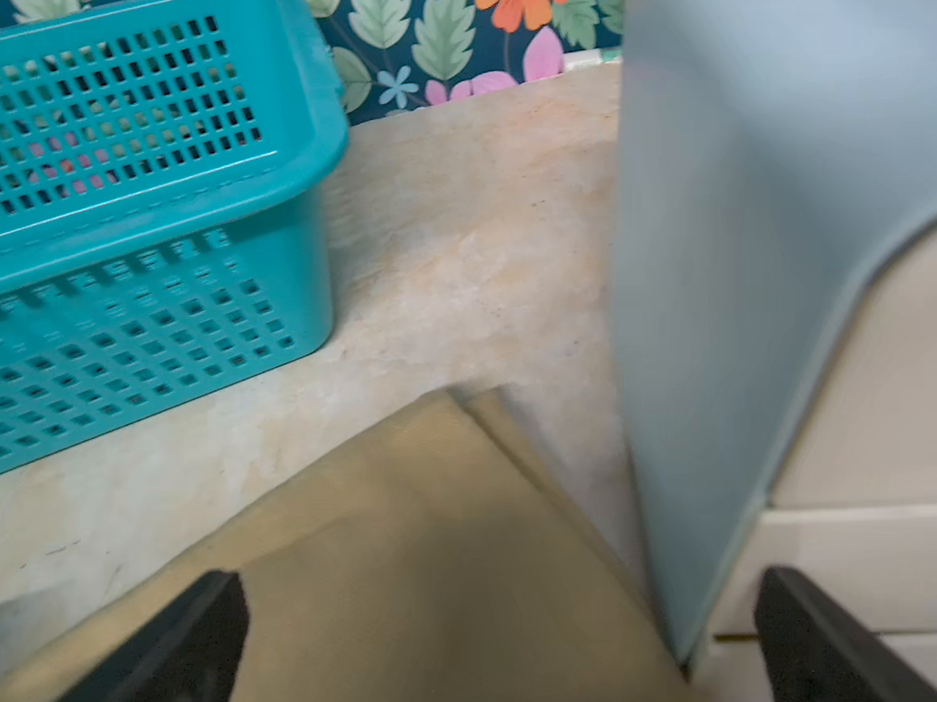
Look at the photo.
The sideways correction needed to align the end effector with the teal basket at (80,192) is 26 centimetres to the left.
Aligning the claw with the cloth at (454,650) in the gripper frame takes 1 centimetre to the left and 8 centimetres down.
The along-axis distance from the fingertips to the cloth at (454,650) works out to 4 centimetres.
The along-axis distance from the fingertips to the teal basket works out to 28 centimetres.
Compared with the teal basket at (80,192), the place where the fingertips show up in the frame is lower.
